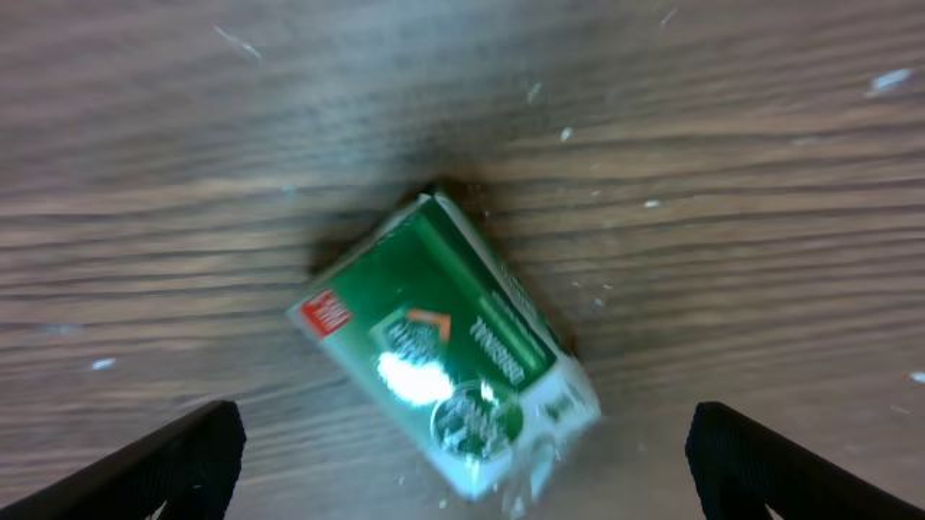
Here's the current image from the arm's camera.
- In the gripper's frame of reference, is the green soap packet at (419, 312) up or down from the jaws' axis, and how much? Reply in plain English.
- Should be 0.004 m up.
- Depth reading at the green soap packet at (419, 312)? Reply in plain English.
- Around 0.128 m.
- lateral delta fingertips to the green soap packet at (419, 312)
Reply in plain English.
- Roughly 0.011 m to the left.
